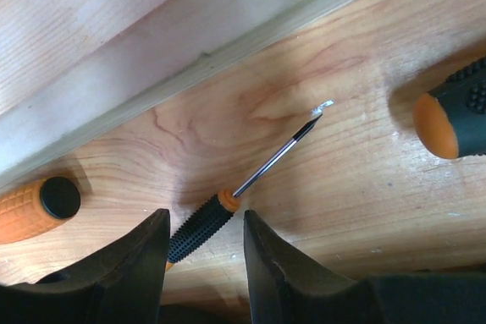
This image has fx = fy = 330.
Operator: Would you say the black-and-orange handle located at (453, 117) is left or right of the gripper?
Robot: right
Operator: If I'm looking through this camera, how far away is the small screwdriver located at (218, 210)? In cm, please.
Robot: 14.4
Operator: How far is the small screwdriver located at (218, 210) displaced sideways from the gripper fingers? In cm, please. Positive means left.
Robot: -0.5
